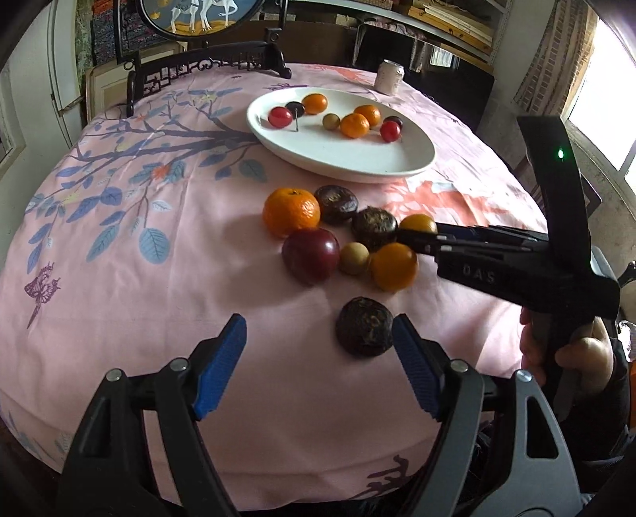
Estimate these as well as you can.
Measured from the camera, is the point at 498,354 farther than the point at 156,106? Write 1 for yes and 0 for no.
0
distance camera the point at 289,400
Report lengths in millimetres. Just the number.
125
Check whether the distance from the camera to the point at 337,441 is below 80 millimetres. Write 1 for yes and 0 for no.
0
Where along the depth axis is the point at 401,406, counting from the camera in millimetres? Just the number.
127
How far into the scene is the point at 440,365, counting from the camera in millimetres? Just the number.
72
